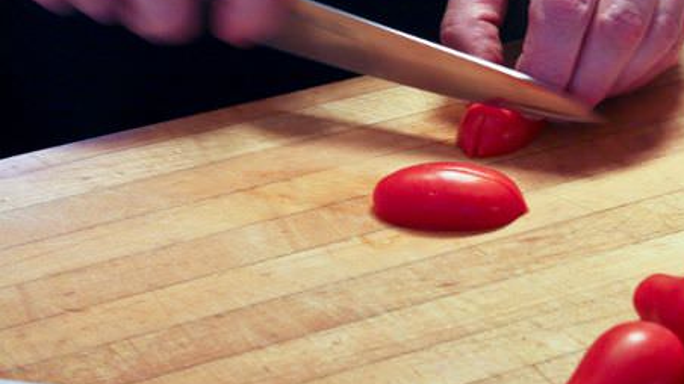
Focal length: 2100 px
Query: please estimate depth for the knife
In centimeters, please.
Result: 80.0
